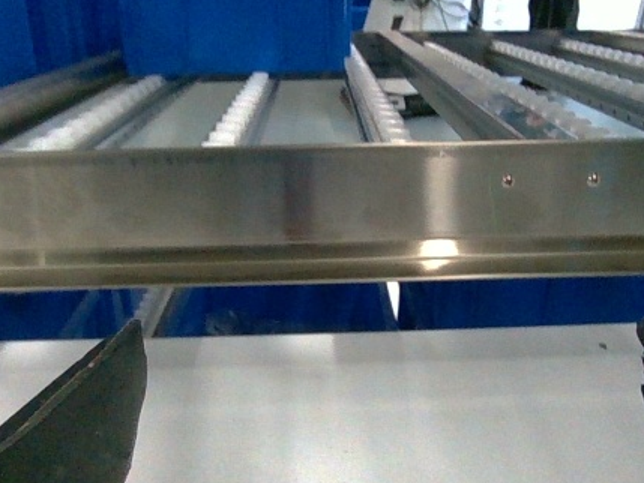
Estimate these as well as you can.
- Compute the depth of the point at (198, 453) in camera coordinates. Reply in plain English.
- About 15.2 inches.
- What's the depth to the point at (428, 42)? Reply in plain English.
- It's roughly 48.5 inches from the lens.
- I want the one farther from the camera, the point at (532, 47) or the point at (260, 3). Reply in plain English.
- The point at (532, 47) is more distant.
